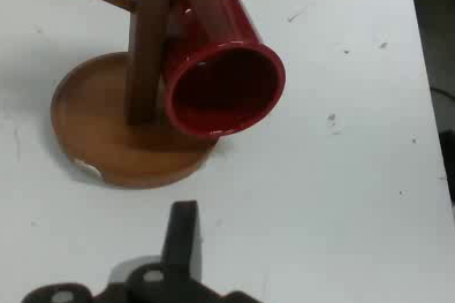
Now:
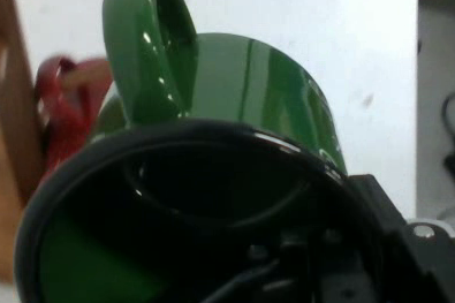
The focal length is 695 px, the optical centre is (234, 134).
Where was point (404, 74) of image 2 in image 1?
[409, 26]
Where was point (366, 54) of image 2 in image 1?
[376, 12]
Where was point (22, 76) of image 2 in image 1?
out of view
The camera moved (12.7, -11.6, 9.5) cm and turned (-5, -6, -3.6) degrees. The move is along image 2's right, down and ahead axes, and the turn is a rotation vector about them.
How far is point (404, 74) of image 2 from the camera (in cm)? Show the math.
Match in image 1: (409, 26)
Lens distortion: small
Without the rotation = (409, 26) rotated by (5, 6, 3.6) degrees = (501, -28)
Parallax in y = -28 - 74 = -102 px
Pixels from centre = -28 - 134 = -162 px
Depth = (focal length * move down - pixels from centre * move ahead) / parallax = (695 * (-11.6) - (-162) * 9.5) / (-102) = (-8062 - (-1539)) / (-102) = -6523 / (-102) = 64.0 cm
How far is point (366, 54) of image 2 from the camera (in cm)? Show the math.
Match in image 1: (376, 12)
Lens distortion: small
Without the rotation = (376, 12) rotated by (5, 6, 3.6) degrees = (467, -44)
Parallax in x = 467 - 366 = 101 px
Pixels from centre = 467 - 234 = 233 px
Depth = (focal length * move right - pixels from centre * move ahead) / parallax = (695 * 12.7 - 233 * 9.5) / 101 = (8826.5 - 2213.5) / 101 = 6613 / 101 = 65.5 cm
